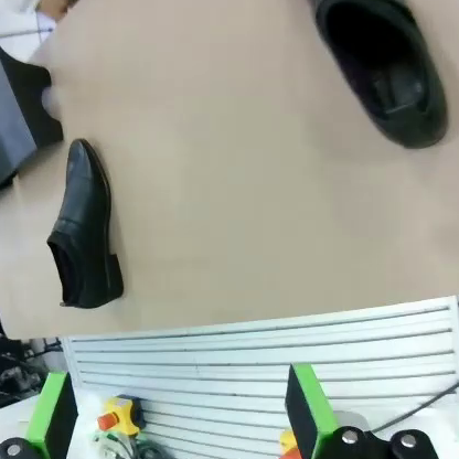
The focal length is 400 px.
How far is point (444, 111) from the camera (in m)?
0.249
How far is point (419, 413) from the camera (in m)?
0.460
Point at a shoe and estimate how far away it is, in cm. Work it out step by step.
Location: (87, 266)
Endpoints: (54, 227), (108, 220)
Apparent size = √((108 - 54)² + (227 - 220)²) = 54 px
Physical size ≈ 8.5 cm
Depth = focal length × physical size / apparent size = 400 × 8.5 / 54 = 63.0 cm
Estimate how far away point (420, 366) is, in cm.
46.0
